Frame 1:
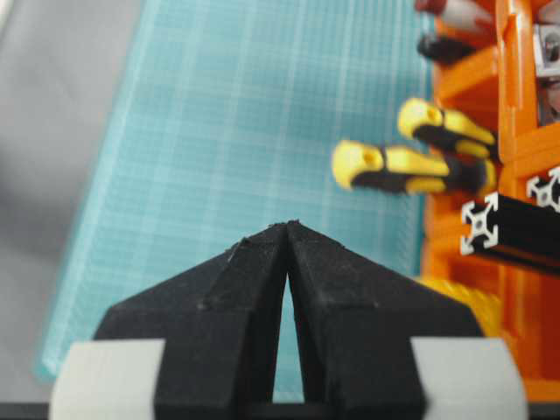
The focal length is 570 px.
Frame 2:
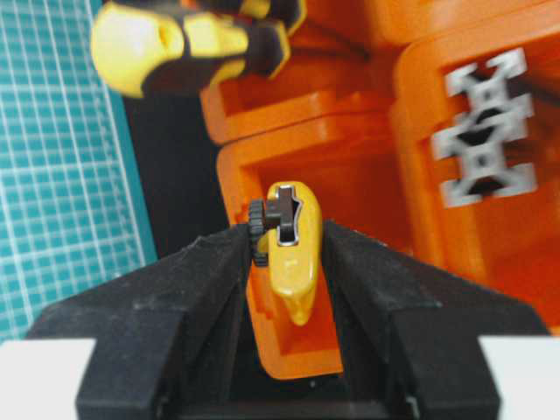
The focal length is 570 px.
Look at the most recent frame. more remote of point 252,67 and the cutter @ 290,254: point 252,67
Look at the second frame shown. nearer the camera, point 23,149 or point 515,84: point 515,84
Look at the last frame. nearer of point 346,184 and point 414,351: point 414,351
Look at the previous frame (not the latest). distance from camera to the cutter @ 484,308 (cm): 31
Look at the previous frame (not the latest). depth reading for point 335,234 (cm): 48
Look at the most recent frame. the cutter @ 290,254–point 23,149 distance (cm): 25
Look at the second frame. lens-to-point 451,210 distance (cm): 18
